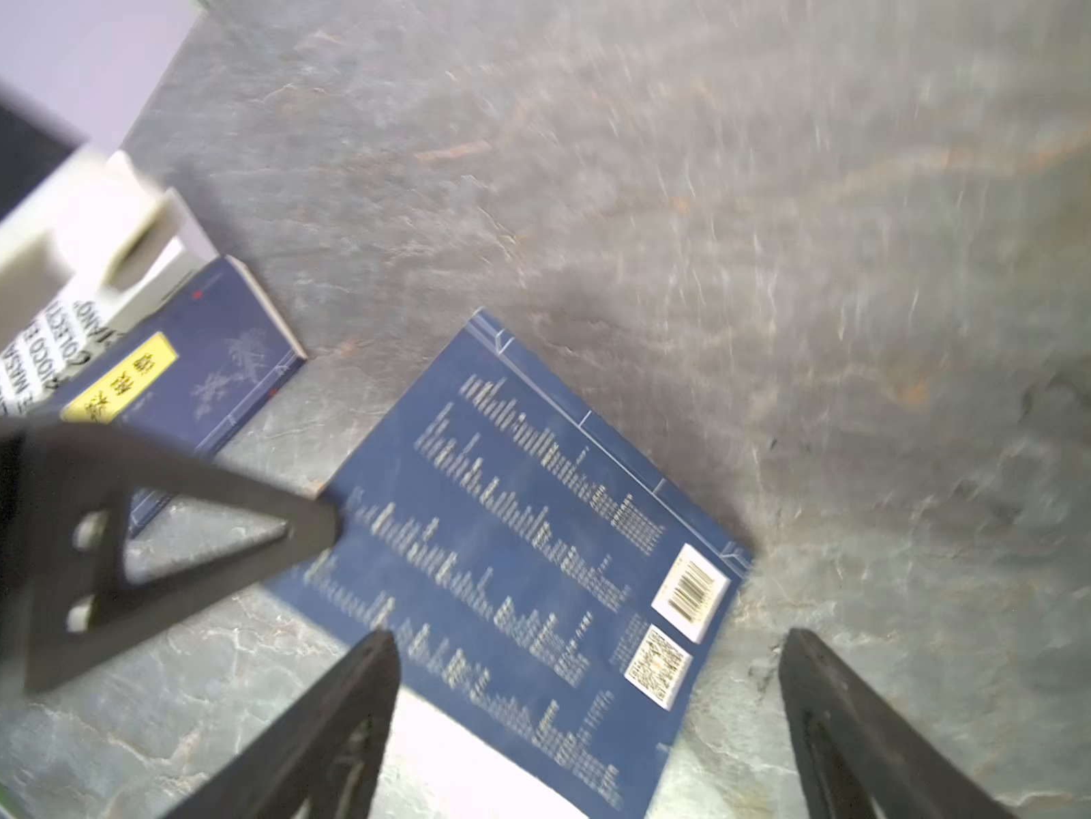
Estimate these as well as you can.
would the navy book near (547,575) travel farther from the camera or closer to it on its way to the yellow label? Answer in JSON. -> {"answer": "farther"}
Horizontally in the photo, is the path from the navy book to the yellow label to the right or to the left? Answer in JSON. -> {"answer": "left"}
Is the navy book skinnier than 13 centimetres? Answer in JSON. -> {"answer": false}
